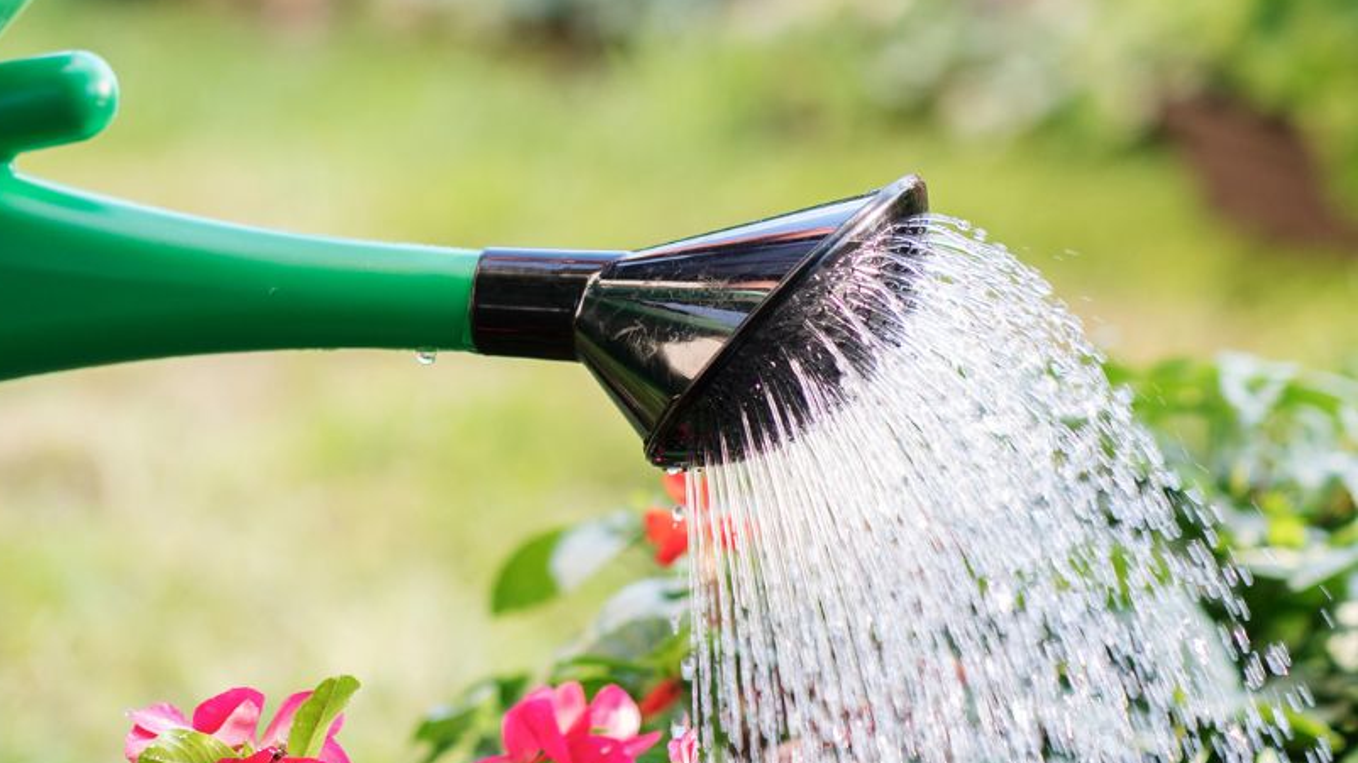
Give the depth of the metal sprinkler head at (701, 323) relative to the camera. Use millimeters. Roughly is fine. Reply in plain English.
=> Somewhere near 991 millimetres.
How long is the metal sprinkler head at (701, 323) please? Use millimeters. Roughly is fine. Reply in plain English.
=> Around 116 millimetres long.
What is the distance between the metal sprinkler head at (701, 323) and the watering can spout at (227, 286), measured point to point? Use millimeters. Roughly is fine. Reply in plain English.
=> 127 millimetres
